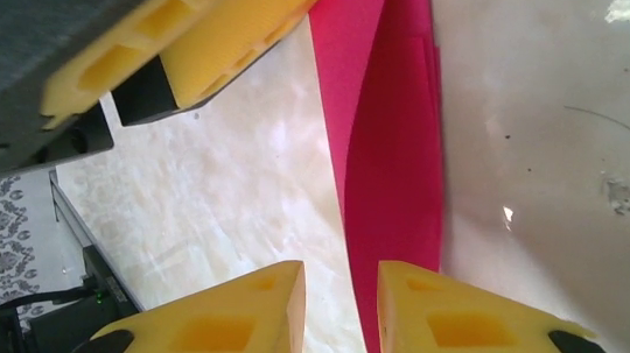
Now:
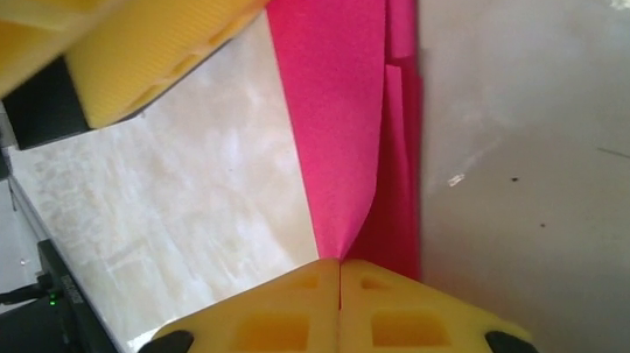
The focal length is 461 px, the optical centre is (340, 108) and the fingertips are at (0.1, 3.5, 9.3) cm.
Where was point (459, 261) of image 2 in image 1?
[468, 205]
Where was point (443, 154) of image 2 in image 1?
[454, 120]
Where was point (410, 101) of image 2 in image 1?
[430, 69]
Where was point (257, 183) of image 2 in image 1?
[301, 164]
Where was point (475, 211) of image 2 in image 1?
[479, 164]
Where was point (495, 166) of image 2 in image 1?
[494, 126]
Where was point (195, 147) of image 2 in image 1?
[245, 139]
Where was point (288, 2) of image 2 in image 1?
[326, 8]
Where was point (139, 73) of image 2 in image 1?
[214, 64]
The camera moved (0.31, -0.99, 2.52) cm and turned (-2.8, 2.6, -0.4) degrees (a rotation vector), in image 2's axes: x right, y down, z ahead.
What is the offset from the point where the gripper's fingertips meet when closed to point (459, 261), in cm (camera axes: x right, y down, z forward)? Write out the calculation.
Same point in image 1: (468, 205)
Lens distortion: small
Without the rotation = (468, 205) rotated by (2.8, -2.6, 0.4) degrees = (444, 182)
Shift in y = 182 - 261 = -79 px
Pixels from centre = 182 - 108 = 74 px
Depth = (focal length * move down - pixels from centre * move ahead) / shift = (461 * (-0.99) - 74 * 2.52) / (-79) = (-456.39 - 186.48) / (-79) = -642.87 / (-79) = 8.1 cm
Right of the camera = (x - centre x) * depth / focal length = (459 - 340) * 8.1 / 461 = 2.1 cm
Down from the camera = (y - centre y) * depth / focal length = (261 - 108) * 8.1 / 461 = 2.7 cm
From the fingertips = (right, down, depth) - fingertips = (2.1, 2.7, 8.1) - (0.1, 3.5, 9.3) = (2.0, -0.8, -1.2) cm
Is that point where the fingertips would close? maybe
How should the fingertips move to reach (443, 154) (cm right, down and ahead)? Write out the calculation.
Same point in image 1: (454, 120)
Lens distortion: small
Without the rotation = (454, 120) rotated by (2.8, -2.6, 0.4) degrees = (432, 98)
Shift in y = 98 - 154 = -56 px
Pixels from centre = 98 - 108 = -10 px
Depth = (focal length * move down - pixels from centre * move ahead) / shift = (461 * (-0.99) - (-10) * 2.52) / (-56) = (-456.39 - (-25.2)) / (-56) = -431.19 / (-56) = 7.7 cm
Right of the camera = (x - centre x) * depth / focal length = (443 - 340) * 7.7 / 461 = 1.7 cm
Down from the camera = (y - centre y) * depth / focal length = (154 - 108) * 7.7 / 461 = 0.8 cm
From the fingertips = (right, down, depth) - fingertips = (1.7, 0.8, 7.7) - (0.1, 3.5, 9.3) = (1.6, -2.7, -1.6) cm
Is that point where the fingertips would close? no
